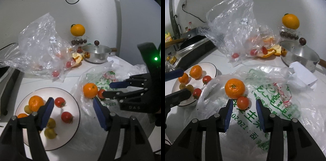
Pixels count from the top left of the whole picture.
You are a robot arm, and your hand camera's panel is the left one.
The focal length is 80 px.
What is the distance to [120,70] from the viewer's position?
302mm

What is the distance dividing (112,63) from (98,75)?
66 millimetres

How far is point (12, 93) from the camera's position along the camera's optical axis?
22.8cm

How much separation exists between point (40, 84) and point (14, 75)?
15.3cm

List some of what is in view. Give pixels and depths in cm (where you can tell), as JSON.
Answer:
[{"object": "large orange", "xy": [77, 30], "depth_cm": 40.0}, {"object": "white plate", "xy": [72, 129], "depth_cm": 13.2}, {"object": "crumpled clear bag", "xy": [41, 49]}, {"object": "red tomato", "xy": [100, 93], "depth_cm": 20.3}]

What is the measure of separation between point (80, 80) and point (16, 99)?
0.25m

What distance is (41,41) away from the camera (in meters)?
0.23

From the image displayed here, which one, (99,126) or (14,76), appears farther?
(14,76)

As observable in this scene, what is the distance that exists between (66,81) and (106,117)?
0.23 metres

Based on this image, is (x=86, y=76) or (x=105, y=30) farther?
(x=105, y=30)

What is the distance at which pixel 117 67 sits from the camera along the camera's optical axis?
10.06 inches

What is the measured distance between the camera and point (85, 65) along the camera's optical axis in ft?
1.21

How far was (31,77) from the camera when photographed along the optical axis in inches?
12.21

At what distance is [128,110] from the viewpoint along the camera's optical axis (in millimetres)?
102

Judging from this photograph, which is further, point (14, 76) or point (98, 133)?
point (14, 76)

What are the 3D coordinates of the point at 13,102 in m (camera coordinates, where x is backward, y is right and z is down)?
(-0.192, -0.247, 0.087)

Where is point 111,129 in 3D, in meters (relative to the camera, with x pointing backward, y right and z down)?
(-0.055, 0.030, 0.045)

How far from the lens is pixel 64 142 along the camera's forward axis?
0.10 m
